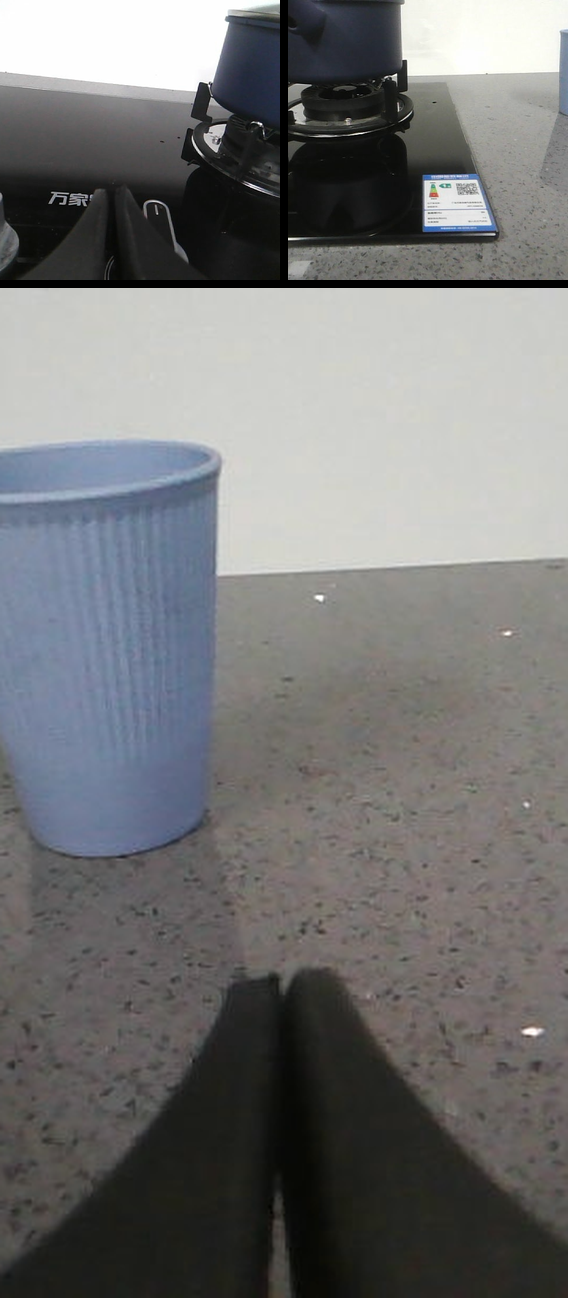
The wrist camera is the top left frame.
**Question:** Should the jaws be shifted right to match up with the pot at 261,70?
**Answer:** Yes

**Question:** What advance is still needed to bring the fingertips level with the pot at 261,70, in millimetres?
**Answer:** 151mm

